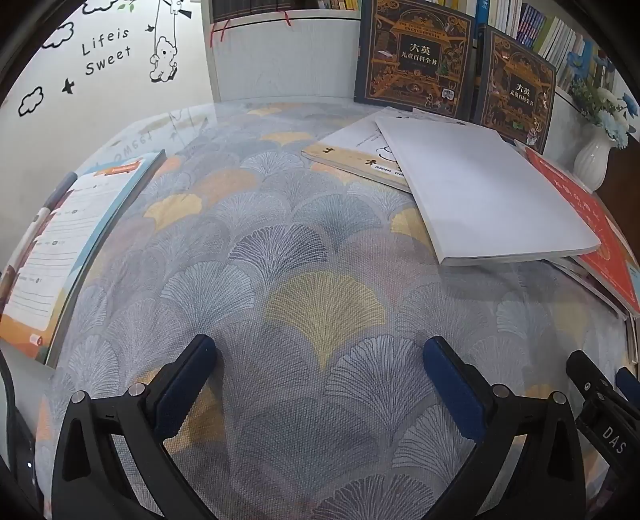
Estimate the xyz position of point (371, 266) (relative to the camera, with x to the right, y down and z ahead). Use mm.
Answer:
(29, 0, 131)

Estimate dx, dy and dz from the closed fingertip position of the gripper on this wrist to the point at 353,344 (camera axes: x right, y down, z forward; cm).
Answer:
(1.6, 0.0, -2.6)

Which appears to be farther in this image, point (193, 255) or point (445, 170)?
point (445, 170)

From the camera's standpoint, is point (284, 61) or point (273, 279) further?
point (284, 61)

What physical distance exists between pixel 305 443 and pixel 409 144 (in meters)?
0.243

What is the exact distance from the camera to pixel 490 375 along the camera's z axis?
92mm

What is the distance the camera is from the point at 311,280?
125mm

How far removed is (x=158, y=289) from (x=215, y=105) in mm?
443

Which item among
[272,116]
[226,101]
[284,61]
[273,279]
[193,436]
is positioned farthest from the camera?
[226,101]

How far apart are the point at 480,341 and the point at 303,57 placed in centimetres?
48.5

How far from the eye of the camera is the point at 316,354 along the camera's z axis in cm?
10.2

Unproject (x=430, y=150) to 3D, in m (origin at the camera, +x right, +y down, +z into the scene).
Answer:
(0.105, -0.109, 0.194)

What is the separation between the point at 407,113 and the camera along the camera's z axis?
0.292 m

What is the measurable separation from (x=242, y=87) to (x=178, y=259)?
1.425 feet

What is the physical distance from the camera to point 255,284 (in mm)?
122

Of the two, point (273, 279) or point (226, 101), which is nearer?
point (273, 279)

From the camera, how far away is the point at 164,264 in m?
0.130

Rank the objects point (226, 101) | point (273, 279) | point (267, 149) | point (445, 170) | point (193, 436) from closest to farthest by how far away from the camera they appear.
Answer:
1. point (193, 436)
2. point (273, 279)
3. point (445, 170)
4. point (267, 149)
5. point (226, 101)

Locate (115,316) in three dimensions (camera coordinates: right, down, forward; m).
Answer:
(-0.118, 0.029, 0.106)

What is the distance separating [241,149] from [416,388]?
0.787 feet

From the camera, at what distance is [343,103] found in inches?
13.95

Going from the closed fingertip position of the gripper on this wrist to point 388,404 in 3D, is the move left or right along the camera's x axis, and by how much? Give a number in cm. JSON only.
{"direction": "right", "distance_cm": 3.0}

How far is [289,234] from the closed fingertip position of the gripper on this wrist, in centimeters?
5.7

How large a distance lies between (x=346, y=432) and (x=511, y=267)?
0.493 feet

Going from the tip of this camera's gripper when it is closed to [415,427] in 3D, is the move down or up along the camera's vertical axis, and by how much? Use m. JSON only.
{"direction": "down", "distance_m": 0.033}

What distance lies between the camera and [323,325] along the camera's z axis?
110 millimetres

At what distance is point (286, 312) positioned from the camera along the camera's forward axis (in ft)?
0.373
